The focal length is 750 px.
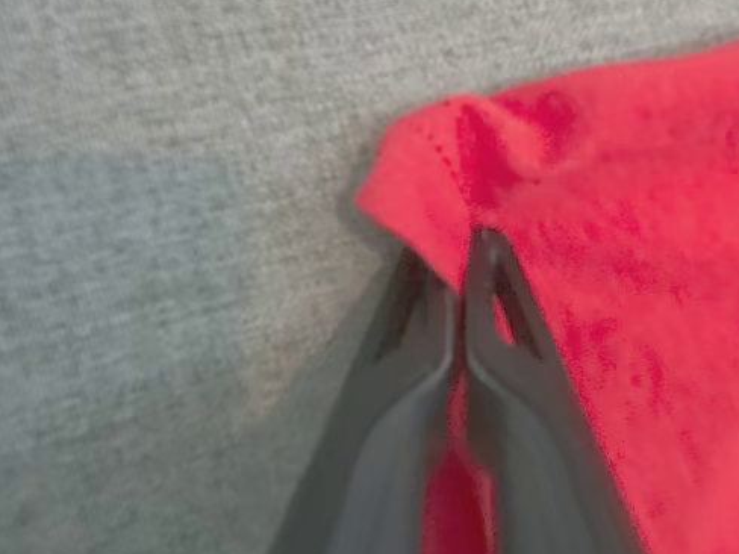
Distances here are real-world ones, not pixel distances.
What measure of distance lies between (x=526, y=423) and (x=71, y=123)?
0.059 m

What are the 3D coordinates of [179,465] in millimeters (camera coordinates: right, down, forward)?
(-21, 21, 88)

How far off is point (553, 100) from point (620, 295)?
0.028 meters

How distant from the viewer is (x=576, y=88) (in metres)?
0.093

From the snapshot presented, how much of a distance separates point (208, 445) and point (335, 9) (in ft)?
0.177

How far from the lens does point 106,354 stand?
0.282 ft

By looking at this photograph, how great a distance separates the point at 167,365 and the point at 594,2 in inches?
2.82

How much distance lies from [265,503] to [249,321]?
0.071ft

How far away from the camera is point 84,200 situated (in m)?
0.084

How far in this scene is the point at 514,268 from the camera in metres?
0.089

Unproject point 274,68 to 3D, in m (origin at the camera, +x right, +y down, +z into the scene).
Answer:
(-0.011, -0.025, 0.087)

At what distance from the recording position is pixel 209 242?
8.7cm

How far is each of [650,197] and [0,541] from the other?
0.089 meters

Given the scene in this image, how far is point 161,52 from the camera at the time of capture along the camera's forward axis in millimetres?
85

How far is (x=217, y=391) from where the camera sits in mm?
89

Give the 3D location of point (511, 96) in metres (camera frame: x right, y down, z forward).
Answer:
(0.019, -0.024, 0.093)

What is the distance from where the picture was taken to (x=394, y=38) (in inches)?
3.53

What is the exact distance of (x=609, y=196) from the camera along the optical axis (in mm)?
97
